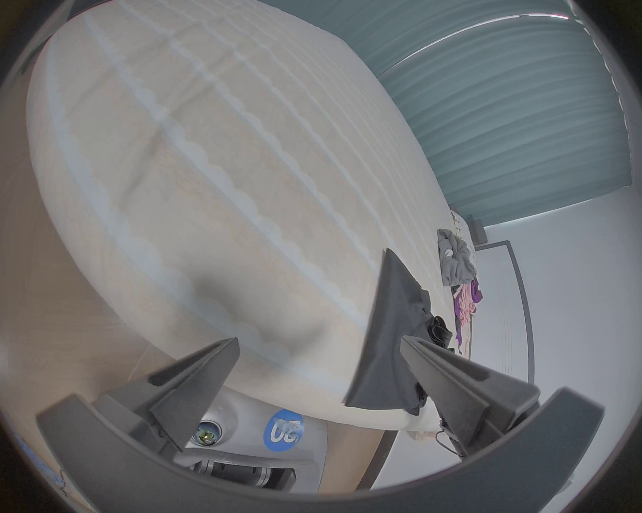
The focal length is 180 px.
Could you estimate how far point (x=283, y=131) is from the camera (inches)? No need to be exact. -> 7 in, roughly.
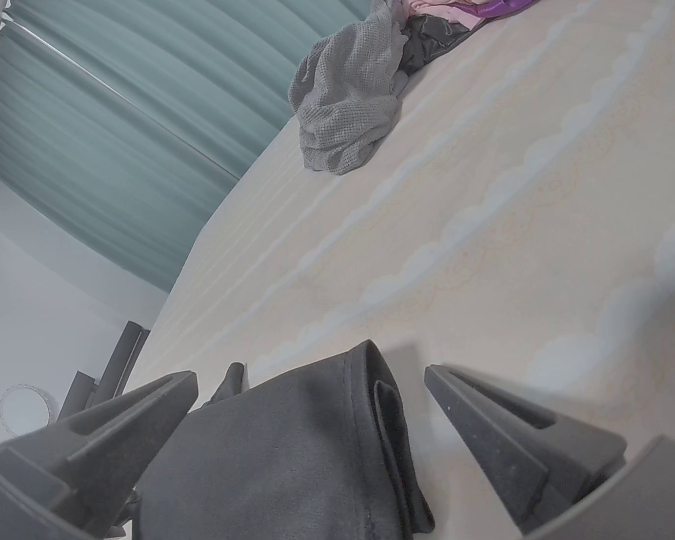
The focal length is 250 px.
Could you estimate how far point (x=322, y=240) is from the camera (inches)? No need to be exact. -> 9 in, roughly.
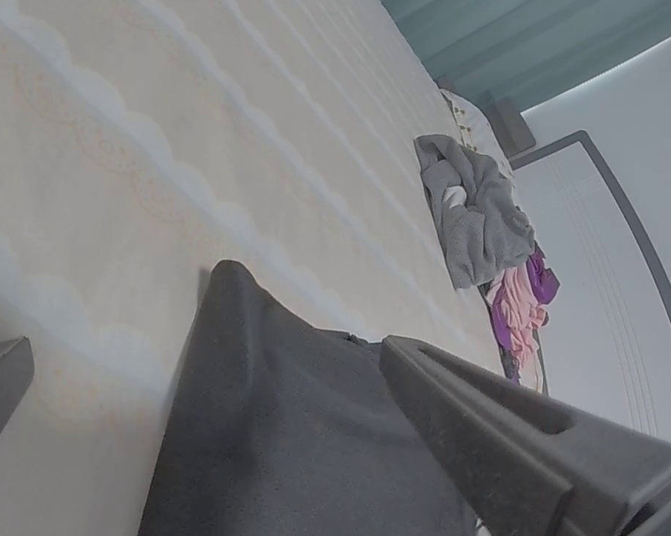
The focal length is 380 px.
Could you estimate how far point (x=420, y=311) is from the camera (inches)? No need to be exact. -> 14 in, roughly.
